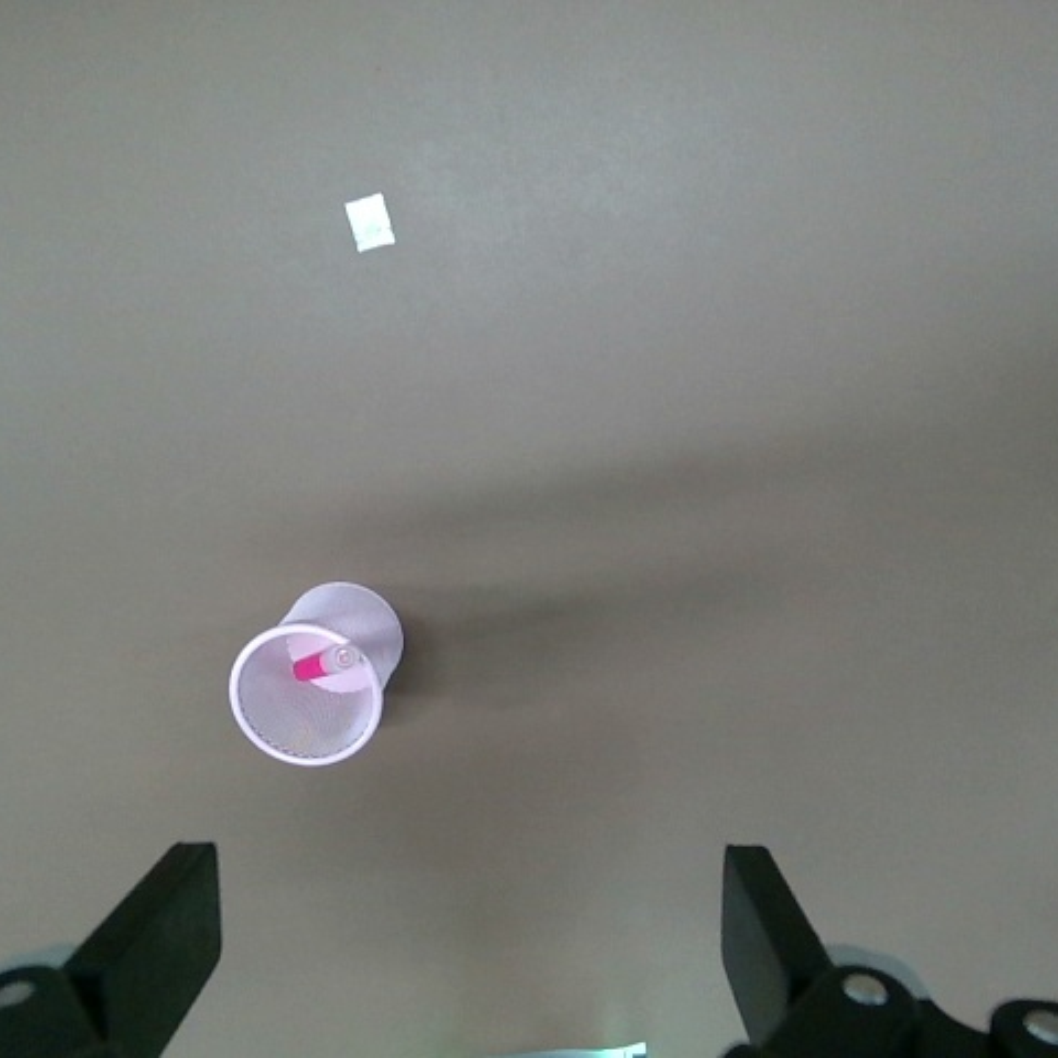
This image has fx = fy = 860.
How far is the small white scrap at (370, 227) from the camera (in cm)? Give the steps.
True size ≈ 3.1 cm
Edge pixels: (362, 196), (376, 247)
Size in the image = √((376 - 362)² + (247 - 196)²) = 53 px
Depth = focal length × true size / size in the image = 860 × 3.1 / 53 = 50.3 cm
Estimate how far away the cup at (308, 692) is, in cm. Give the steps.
True size ≈ 12.3 cm
Edge pixels: (254, 741), (395, 614)
Size in the image = √((395 - 254)² + (741 - 614)²) = 190 px
Depth = focal length × true size / size in the image = 860 × 12.3 / 190 = 55.7 cm
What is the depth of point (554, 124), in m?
0.511
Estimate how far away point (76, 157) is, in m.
0.520
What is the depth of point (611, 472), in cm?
56.5
